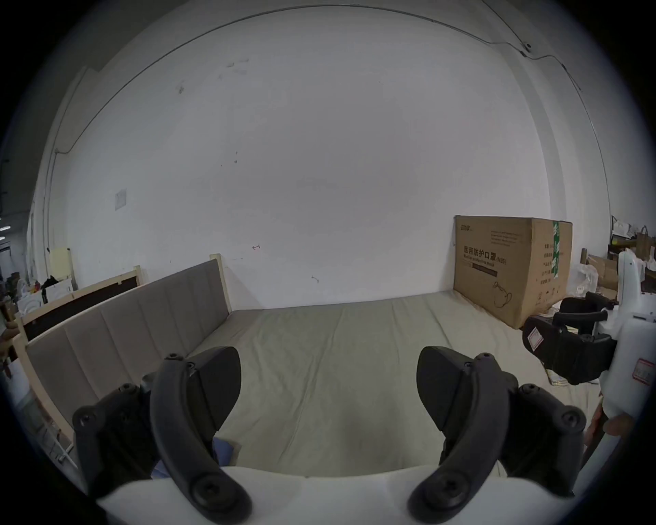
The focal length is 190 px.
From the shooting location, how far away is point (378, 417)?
382mm

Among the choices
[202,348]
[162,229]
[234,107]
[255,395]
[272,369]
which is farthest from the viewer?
[162,229]

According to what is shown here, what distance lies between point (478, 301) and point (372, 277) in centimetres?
65.6

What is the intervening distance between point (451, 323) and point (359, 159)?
38.78 inches

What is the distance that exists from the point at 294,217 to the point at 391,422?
102.1 centimetres

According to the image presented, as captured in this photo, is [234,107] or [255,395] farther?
[234,107]

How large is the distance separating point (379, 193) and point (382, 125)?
43.8 cm

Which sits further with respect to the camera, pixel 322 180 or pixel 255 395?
pixel 322 180

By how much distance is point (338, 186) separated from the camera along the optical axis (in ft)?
3.386

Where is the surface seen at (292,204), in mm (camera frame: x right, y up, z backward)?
(-203, 332, -1050)

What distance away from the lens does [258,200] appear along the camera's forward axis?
104.3 centimetres

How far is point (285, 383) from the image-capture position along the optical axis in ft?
1.762

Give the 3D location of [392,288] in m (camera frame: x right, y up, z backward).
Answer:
(0.393, -0.154, -1.146)

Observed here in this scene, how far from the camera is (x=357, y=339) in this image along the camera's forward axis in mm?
762

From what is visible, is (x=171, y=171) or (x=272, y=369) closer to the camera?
(x=272, y=369)

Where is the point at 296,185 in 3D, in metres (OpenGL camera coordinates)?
(-0.182, 0.442, -1.029)

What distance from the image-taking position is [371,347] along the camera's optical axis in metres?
0.693

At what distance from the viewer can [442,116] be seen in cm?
90.1

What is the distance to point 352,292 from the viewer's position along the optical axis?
1.149m

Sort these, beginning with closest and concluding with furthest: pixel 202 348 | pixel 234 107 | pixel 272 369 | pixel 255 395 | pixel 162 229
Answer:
pixel 255 395, pixel 272 369, pixel 202 348, pixel 234 107, pixel 162 229

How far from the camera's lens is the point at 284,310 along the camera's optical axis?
111.9cm

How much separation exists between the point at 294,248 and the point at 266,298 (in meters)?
0.366

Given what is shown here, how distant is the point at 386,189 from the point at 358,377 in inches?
37.69
